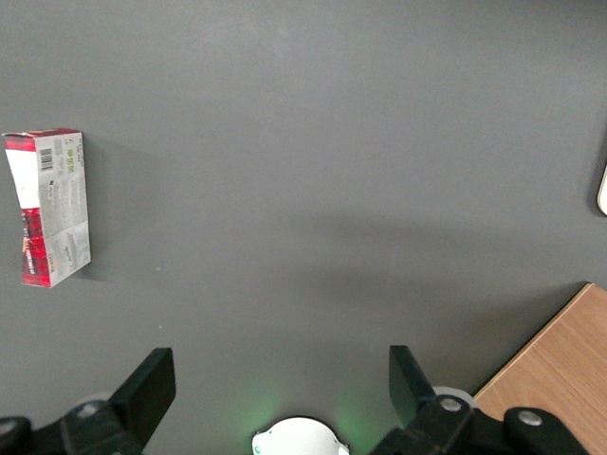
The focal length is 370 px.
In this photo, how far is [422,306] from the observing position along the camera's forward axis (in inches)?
24.05

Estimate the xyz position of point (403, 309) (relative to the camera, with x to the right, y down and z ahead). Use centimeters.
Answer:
(16.3, 12.9, 61.4)

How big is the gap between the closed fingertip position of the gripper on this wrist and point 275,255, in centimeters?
43.1

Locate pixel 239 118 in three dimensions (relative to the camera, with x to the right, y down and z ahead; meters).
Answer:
(-0.096, -0.163, 0.528)

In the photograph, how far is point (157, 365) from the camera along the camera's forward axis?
0.433 feet

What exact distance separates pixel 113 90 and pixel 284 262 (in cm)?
35.5

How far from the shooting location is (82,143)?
54.9 cm

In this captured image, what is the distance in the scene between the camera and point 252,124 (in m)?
0.53

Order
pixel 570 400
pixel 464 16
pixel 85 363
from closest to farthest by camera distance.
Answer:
pixel 464 16 → pixel 570 400 → pixel 85 363

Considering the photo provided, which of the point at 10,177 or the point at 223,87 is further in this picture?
the point at 10,177

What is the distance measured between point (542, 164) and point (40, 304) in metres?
0.85

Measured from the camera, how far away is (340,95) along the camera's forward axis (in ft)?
1.68

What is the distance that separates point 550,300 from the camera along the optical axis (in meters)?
0.60

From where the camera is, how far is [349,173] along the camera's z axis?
547 millimetres

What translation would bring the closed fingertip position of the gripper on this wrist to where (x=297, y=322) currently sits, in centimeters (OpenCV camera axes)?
(-0.3, 10.2, 46.7)

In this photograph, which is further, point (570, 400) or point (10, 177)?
point (10, 177)

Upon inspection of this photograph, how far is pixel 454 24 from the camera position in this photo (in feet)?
1.57

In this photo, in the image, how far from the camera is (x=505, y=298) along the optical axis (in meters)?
0.60

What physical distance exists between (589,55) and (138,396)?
0.63 meters

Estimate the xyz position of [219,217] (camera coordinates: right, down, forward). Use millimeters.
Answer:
(-136, -23, 576)

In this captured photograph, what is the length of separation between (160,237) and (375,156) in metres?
0.36

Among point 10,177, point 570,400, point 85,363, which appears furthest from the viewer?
point 85,363

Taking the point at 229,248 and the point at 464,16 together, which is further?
the point at 229,248

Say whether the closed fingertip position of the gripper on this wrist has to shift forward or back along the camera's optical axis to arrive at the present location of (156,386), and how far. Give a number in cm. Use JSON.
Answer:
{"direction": "back", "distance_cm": 3.2}

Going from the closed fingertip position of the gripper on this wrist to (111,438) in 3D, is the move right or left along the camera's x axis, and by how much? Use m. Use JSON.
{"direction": "left", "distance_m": 0.034}

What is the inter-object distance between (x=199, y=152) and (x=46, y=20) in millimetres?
261

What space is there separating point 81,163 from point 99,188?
4.3cm
